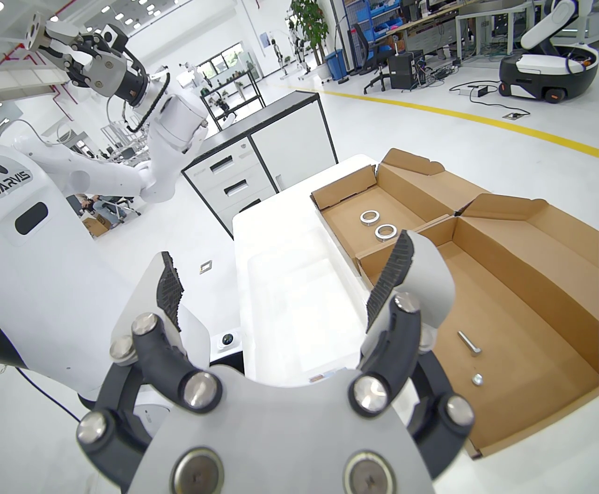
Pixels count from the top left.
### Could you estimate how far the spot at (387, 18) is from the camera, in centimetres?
Estimated at 379.7cm.

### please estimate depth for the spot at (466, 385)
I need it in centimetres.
It's roughly 29.6cm from the lens.

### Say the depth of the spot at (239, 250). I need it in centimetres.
I'd estimate 77.0cm.

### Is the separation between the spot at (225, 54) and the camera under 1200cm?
Yes.

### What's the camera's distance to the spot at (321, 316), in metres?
The spot at (321, 316) sits about 0.466m away.

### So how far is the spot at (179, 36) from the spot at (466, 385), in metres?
Approximately 7.018m.

